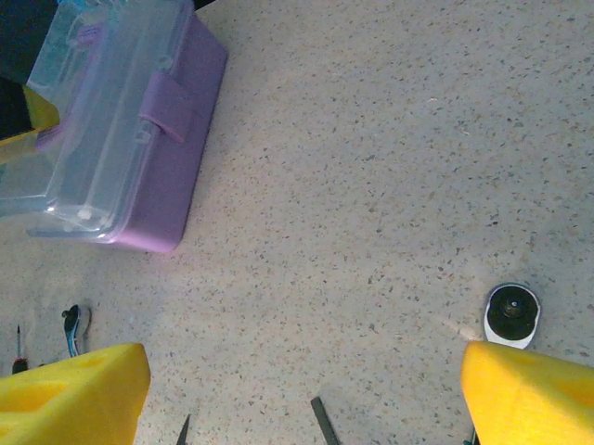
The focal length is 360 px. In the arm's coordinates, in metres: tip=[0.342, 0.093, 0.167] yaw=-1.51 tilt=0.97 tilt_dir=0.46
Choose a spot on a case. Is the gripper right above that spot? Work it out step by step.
Case: at (158, 139)
Where the gripper would land: (429, 371)
Error right in the picture ≈ -0.200 m
Error up in the picture ≈ 0.201 m
Picture right, in the arm's axes = (cos(yaw), sin(yaw)) = (cos(-1.51), sin(-1.51)) = (0.061, -0.998)
Picture up, in the arm's axes = (-sin(yaw), cos(yaw)) = (0.998, 0.061)
Move = error right · picture right + error up · picture up = -0.200 · (0.061, -0.998) + 0.201 · (0.998, 0.061) = (0.188, 0.212) m
Goal = tip + move = (0.342, 0.093) + (0.188, 0.212) = (0.530, 0.305) m
Distance to move = √(0.188² + 0.212²) = 0.283 m
Lined up (within 0.02 m)? 0.283 ≥ 0.02, so no
